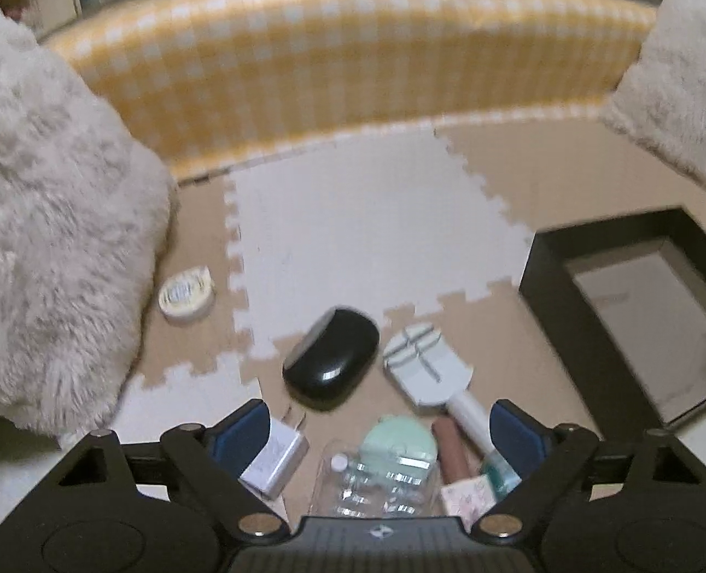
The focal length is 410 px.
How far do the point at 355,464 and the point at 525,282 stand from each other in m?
0.20

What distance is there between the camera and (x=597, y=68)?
19.42 inches

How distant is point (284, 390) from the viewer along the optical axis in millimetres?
295

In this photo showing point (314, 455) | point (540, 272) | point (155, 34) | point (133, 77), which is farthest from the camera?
point (133, 77)

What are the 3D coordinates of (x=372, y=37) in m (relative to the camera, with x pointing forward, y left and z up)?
(0.401, -0.017, 0.283)

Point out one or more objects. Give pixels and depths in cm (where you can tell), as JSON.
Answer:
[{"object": "white charger plug", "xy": [275, 456], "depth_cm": 23.8}, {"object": "black mouse-like case", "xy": [332, 358], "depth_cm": 27.8}, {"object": "black open box", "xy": [589, 246], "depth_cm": 31.5}, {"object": "yellow checked bed", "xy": [354, 54], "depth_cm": 41.9}, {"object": "brown tube", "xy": [453, 450], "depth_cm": 23.8}, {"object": "clear plastic pack", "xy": [376, 486]}]

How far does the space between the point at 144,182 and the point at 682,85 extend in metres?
0.72

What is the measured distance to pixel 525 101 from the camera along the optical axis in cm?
54.1

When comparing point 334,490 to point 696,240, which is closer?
point 334,490

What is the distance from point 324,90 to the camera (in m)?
0.46

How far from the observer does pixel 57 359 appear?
9.45 inches

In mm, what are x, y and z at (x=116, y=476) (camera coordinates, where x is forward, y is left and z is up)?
(70, 52, -39)

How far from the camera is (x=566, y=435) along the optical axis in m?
0.09

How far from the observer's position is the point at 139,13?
0.33 m

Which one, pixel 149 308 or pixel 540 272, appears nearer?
pixel 540 272

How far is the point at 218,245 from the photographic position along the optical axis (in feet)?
1.34

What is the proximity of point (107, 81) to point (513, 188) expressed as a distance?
0.48 m

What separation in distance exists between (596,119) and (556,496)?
2.329ft
